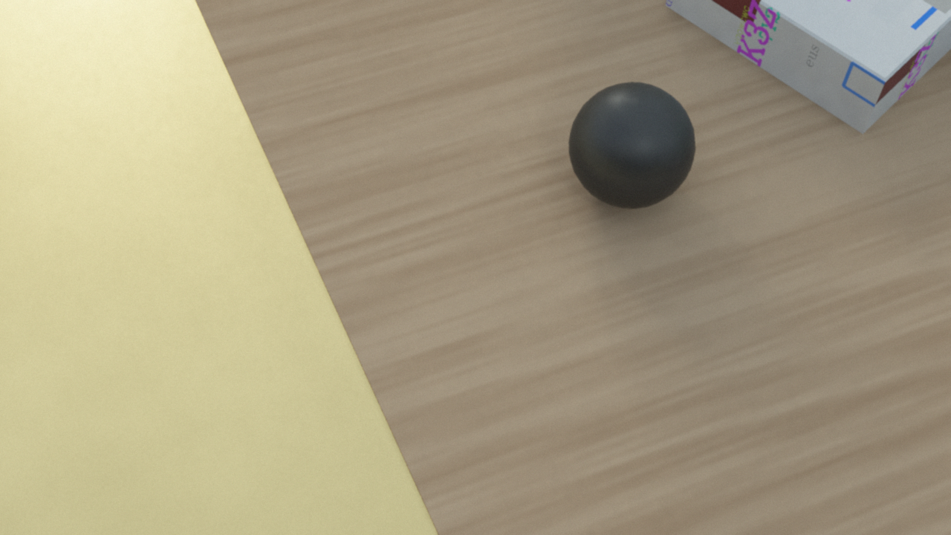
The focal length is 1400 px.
Work out how much farther the spot at pixel [819, 39] lies from the camera than the spot at pixel [310, 438] does.

~6.6 cm

distance camera the ball near [631, 145]

~42.2 cm

How far back from the lens is the spot at pixel [653, 131]?

~42.2 cm

Camera-to-spot at pixel [911, 38] range?

~46.7 cm

Between the spot at pixel [39, 452] and the spot at pixel [872, 97], what's closest to the camera?

the spot at pixel [39, 452]

